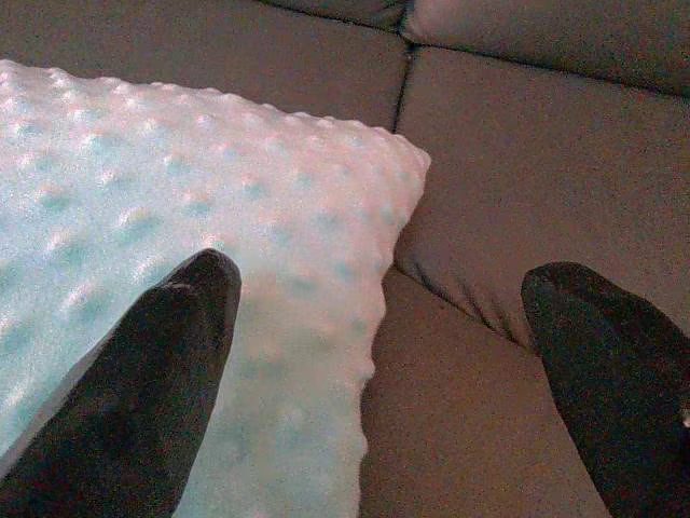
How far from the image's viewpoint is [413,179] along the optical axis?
0.734 feet

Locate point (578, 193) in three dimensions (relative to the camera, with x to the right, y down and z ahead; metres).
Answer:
(0.171, -0.046, 0.317)

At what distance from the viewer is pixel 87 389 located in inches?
2.28

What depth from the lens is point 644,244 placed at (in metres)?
0.296

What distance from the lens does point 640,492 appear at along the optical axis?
0.220 feet

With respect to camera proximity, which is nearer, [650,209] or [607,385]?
[607,385]

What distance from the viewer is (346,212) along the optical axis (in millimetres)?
168

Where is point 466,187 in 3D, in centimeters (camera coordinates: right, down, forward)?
(8.6, -4.9, 31.1)

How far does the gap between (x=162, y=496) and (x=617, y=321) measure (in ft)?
0.254

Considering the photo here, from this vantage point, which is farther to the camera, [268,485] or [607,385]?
[268,485]

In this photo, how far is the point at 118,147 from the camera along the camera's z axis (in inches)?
5.68

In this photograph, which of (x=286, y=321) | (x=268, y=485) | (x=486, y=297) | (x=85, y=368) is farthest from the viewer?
(x=486, y=297)

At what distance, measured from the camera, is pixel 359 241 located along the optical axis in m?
0.165

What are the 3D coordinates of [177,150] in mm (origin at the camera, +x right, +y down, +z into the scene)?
(-60, -37, 153)

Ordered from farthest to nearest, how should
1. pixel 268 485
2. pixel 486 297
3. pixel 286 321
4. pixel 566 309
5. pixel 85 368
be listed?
pixel 486 297, pixel 286 321, pixel 268 485, pixel 566 309, pixel 85 368

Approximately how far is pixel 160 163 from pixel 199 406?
0.319 ft

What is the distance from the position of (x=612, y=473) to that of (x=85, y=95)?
0.202 m

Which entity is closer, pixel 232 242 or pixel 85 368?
pixel 85 368

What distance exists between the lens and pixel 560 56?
0.404 m

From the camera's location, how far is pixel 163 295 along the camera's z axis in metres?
0.074

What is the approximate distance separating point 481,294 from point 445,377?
0.205 ft

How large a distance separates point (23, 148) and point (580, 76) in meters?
0.452

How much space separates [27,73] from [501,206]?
275mm
